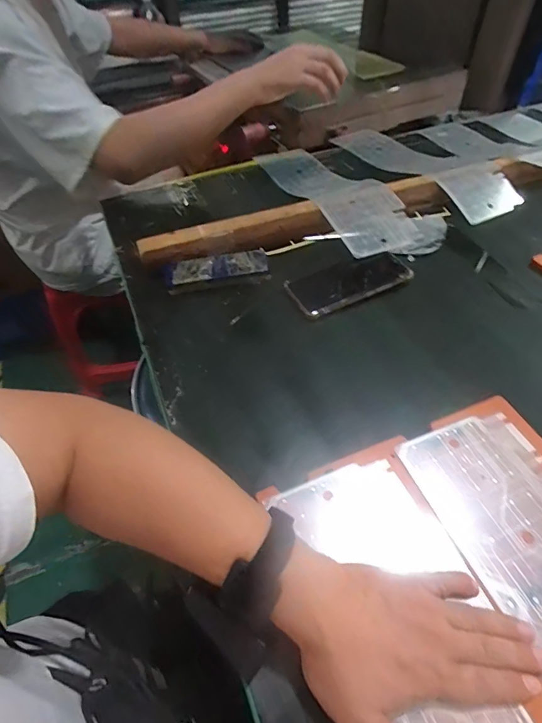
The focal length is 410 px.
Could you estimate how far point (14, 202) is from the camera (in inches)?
35.54

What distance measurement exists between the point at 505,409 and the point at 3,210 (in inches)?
41.23

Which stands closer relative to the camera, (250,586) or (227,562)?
(227,562)

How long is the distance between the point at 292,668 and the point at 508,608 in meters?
0.17

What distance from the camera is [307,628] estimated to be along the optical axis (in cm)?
26.1

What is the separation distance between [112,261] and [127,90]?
833 millimetres

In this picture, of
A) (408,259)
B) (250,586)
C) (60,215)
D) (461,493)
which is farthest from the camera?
(60,215)

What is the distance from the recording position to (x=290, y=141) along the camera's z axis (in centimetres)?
100.9

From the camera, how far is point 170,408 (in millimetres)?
448

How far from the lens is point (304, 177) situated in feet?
2.55

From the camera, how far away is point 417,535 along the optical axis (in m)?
0.34

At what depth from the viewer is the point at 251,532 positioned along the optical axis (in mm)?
275

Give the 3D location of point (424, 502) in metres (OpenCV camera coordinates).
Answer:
(0.136, 0.125, 0.363)

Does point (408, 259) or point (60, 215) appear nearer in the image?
point (408, 259)

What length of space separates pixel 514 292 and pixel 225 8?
1.86 meters

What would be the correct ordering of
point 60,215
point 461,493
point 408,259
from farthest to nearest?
point 60,215, point 408,259, point 461,493

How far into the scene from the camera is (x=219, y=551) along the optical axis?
26.7cm

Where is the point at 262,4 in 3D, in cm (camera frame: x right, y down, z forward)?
(-3.7, -154.4, 176.6)

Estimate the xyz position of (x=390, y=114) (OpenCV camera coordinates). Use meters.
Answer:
(0.303, -0.627, 1.034)

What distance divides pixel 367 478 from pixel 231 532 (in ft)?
0.51

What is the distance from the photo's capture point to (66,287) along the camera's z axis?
107.9cm

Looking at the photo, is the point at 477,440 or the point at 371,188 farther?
the point at 371,188

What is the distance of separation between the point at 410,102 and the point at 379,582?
1.13 metres
